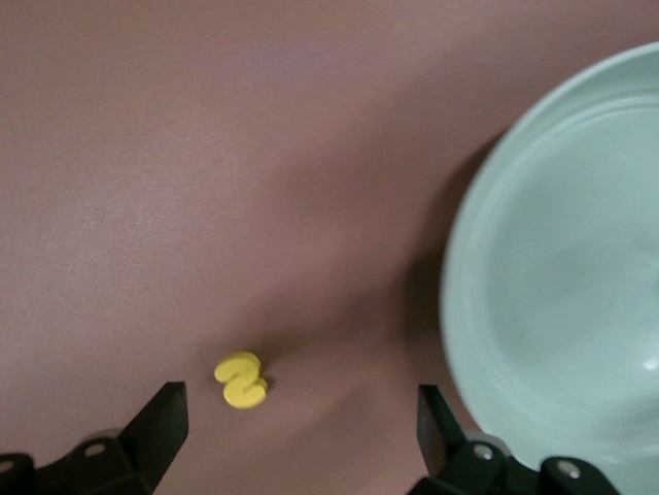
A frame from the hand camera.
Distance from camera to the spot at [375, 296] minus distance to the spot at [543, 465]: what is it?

around 89 millimetres

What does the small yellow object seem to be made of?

Plastic or foam

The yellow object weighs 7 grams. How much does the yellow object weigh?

7 grams

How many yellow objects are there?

Just one

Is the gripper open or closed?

The gripper is open.

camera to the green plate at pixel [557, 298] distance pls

around 187 millimetres

